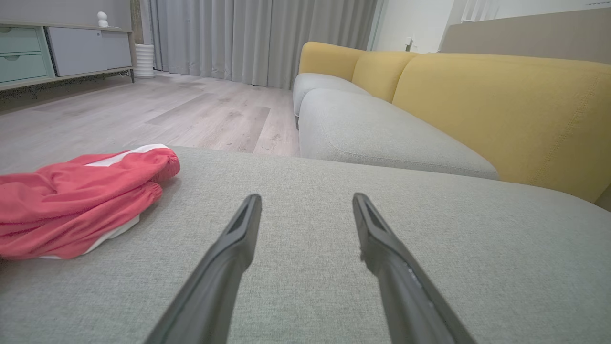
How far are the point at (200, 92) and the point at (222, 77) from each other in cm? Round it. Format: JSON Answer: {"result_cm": 114}
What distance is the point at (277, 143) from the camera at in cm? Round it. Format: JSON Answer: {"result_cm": 150}
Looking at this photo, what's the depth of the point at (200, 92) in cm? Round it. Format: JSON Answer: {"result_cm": 246}
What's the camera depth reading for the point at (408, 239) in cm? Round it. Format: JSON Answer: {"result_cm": 25}
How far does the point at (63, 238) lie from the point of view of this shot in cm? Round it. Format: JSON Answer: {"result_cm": 17}
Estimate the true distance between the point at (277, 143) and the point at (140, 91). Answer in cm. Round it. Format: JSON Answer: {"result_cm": 165}
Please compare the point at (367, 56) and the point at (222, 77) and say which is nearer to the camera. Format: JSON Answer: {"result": "point at (367, 56)"}
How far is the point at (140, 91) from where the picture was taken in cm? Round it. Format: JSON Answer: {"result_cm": 216}
